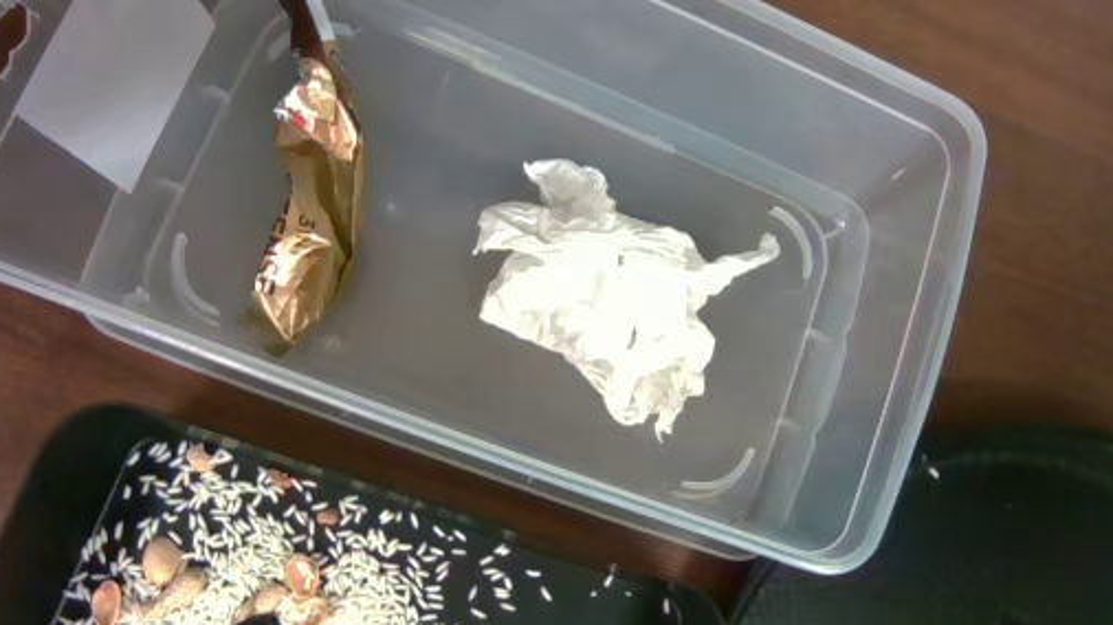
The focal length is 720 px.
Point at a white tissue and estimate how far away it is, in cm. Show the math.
Pixel: (601, 289)
Edges: (482, 213), (714, 338)
Apparent size = √((714 - 482)² + (338 - 213)²) = 264 px
Actual size ≈ 11.2 cm
Depth = focal length × actual size / apparent size = 720 × 11.2 / 264 = 30.5 cm
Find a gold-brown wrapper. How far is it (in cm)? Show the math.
Pixel: (313, 245)
Edges: (294, 345), (333, 46)
Apparent size = √((333 - 294)² + (345 - 46)²) = 302 px
Actual size ≈ 13.1 cm
Depth = focal length × actual size / apparent size = 720 × 13.1 / 302 = 31.2 cm
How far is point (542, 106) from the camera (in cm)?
34.8
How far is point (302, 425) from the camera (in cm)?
31.6
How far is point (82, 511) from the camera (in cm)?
28.8
